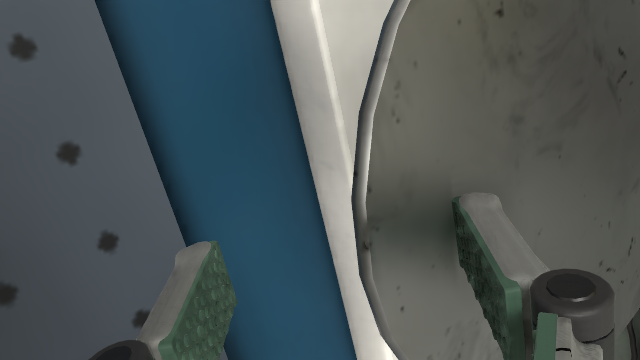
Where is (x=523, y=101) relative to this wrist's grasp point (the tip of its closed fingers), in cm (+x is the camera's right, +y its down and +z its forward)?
(6.0, -5.2, 0.9)

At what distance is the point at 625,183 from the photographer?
0.695 feet

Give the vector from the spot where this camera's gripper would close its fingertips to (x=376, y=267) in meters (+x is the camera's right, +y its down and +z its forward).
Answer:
(0.010, -0.001, -0.009)

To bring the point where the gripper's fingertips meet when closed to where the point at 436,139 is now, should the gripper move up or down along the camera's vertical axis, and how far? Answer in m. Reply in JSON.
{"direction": "up", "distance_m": 0.038}

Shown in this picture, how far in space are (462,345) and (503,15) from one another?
11.0 cm

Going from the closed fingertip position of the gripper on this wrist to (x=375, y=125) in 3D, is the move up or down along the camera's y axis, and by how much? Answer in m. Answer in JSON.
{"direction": "up", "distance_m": 0.041}

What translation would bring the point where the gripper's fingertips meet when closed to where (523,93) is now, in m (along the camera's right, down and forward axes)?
(0.059, -0.054, 0.008)

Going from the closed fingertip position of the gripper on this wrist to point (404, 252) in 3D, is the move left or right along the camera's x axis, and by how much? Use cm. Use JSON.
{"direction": "right", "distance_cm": 1.9}

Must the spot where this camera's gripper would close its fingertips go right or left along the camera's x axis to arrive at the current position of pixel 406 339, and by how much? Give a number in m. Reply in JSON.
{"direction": "right", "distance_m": 0.021}

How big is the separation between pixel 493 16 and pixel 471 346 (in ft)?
0.365

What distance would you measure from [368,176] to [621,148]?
12.7 cm

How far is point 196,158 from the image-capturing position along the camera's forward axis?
0.248 m

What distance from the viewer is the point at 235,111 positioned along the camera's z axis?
0.847ft

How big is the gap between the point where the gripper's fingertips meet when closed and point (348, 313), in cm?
18.8

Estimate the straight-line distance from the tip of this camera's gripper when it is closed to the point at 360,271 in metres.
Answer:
0.009

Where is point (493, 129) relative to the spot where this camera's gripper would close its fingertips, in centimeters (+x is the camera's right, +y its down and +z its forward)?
(4.8, -4.2, 0.4)

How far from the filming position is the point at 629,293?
23.7cm

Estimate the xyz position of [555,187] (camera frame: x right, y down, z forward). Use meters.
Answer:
(0.086, 0.003, 0.186)

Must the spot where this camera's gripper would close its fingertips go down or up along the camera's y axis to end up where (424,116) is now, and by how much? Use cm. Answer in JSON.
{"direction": "up", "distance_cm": 4.4}

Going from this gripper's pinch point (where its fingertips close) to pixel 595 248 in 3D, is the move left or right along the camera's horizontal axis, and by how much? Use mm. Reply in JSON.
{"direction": "right", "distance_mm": 108}
